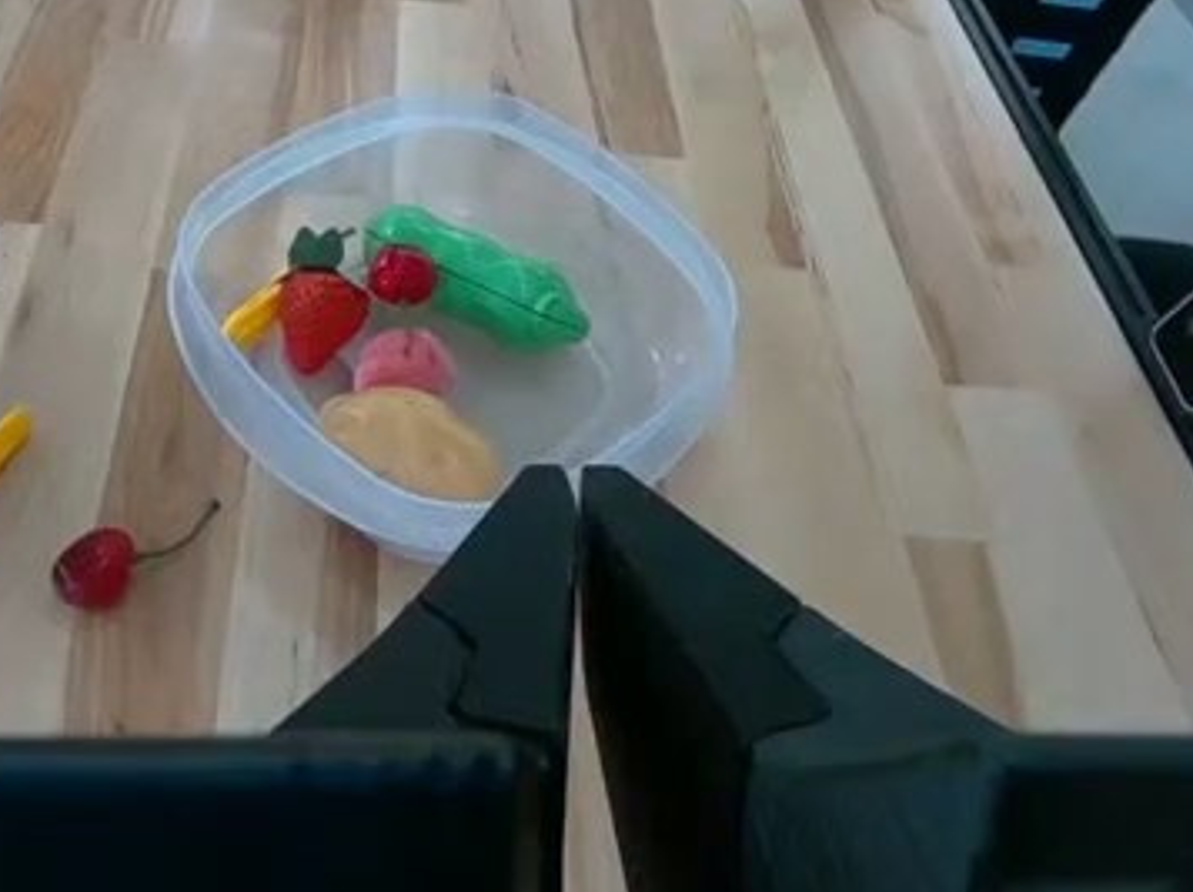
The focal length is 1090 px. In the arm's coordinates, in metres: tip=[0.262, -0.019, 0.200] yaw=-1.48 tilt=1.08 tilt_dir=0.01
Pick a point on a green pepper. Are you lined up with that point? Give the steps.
Green pepper: at (502, 292)
Spot straight below the gripper: below the picture
Offset right in the picture ≈ 0.020 m
Offset up in the picture ≈ 0.207 m
Picture right, in the arm's axes = (cos(yaw), sin(yaw)) = (cos(-1.48), sin(-1.48)) = (0.091, -0.996)
Picture up, in the arm's axes = (-sin(yaw), cos(yaw)) = (0.996, 0.091)
Move = offset right × picture right + offset up × picture up = 0.020 × (0.091, -0.996) + 0.207 × (0.996, 0.091) = (0.208, -0.001) m
Goal = tip + move = (0.262, -0.019) + (0.208, -0.001) = (0.470, -0.020) m
Length of the move = √(0.208² + (-0.001)²) = 0.208 m
Lined up (within 0.02 m)? 0.208 ≥ 0.02, so no
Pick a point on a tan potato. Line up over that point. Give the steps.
Tan potato: at (392, 425)
Spot straight below the gripper: below the picture
Offset right in the picture ≈ -0.015 m
Offset up in the picture ≈ 0.140 m
Picture right, in the arm's axes = (cos(yaw), sin(yaw)) = (cos(-1.48), sin(-1.48)) = (0.091, -0.996)
Picture up, in the arm's axes = (-sin(yaw), cos(yaw)) = (0.996, 0.091)
Move = offset right × picture right + offset up × picture up = -0.015 × (0.091, -0.996) + 0.140 × (0.996, 0.091) = (0.138, 0.028) m
Goal = tip + move = (0.262, -0.019) + (0.138, 0.028) = (0.400, 0.009) m
Length of the move = √(0.138² + 0.028²) = 0.141 m
Lined up already (within 0.02 m)? 0.141 ≥ 0.02, so no
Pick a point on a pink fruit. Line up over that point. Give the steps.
Pink fruit: at (406, 359)
Spot straight below the gripper: below the picture
Offset right in the picture ≈ -0.013 m
Offset up in the picture ≈ 0.171 m
Picture right, in the arm's axes = (cos(yaw), sin(yaw)) = (cos(-1.48), sin(-1.48)) = (0.091, -0.996)
Picture up, in the arm's axes = (-sin(yaw), cos(yaw)) = (0.996, 0.091)
Move = offset right × picture right + offset up × picture up = -0.013 × (0.091, -0.996) + 0.171 × (0.996, 0.091) = (0.169, 0.029) m
Goal = tip + move = (0.262, -0.019) + (0.169, 0.029) = (0.431, 0.010) m
Length of the move = √(0.169² + 0.029²) = 0.171 m
Lined up already (within 0.02 m)? 0.171 ≥ 0.02, so no
